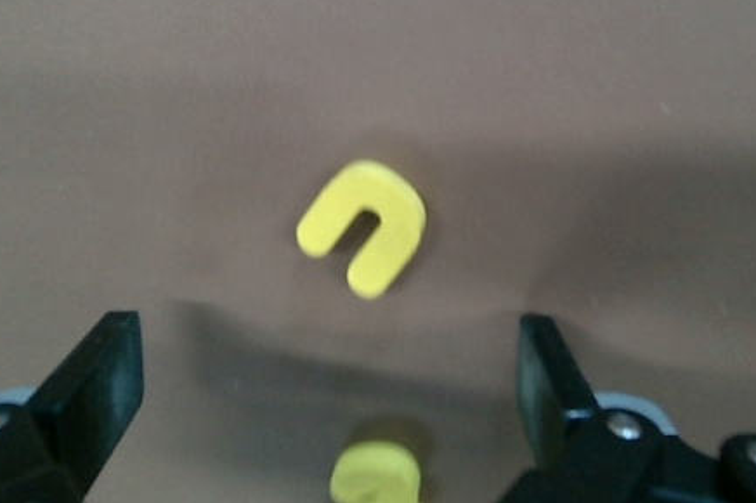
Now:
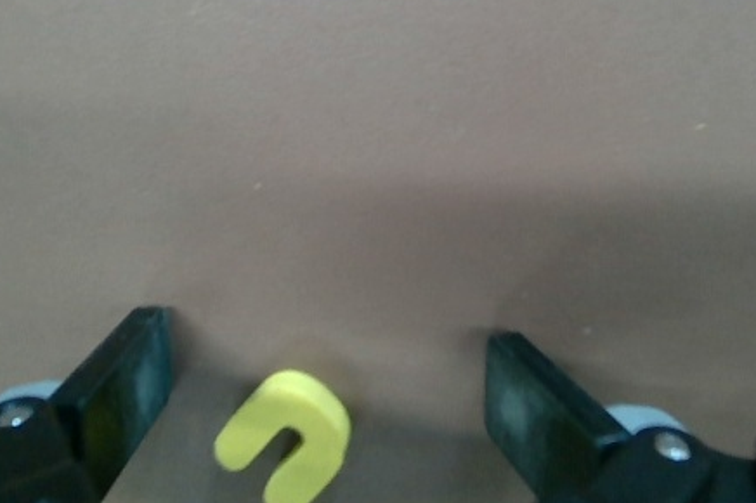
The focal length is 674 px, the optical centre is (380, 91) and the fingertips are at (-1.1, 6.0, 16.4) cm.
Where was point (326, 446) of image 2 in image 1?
[402, 225]
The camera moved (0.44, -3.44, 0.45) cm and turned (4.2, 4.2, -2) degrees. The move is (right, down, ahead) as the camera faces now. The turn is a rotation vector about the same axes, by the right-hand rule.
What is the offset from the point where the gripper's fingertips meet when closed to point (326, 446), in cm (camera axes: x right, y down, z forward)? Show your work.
In image 1: (402, 225)
Lens distortion: small
Without the rotation = (402, 225) rotated by (-4.2, -4.2, 2) degrees = (347, 277)
Parallax in y = 277 − 446 = -169 px
Pixels from centre = 277 − 91 = 186 px
Depth = (focal length × move down − pixels from centre × move ahead) ÷ parallax = (674 × (-3.44) − 186 × 0.45) ÷ (-169) = (-2318.56 − 83.7) ÷ (-169) = -2402.26 ÷ (-169) = 14.2 cm
Right of the camera = (x − centre x) × depth ÷ focal length = (326 − 380) × 14.2 ÷ 674 = -1.1 cm
Down from the camera = (y − centre y) × depth ÷ focal length = (446 − 91) × 14.2 ÷ 674 = 7.5 cm
From the fingertips = (right, down, depth) − fingertips = (-1.1, 7.5, 14.2) − (-1.1, 6.0, 16.4) = (0.0, 1.5, -2.2) cm
Between the fingers? maybe
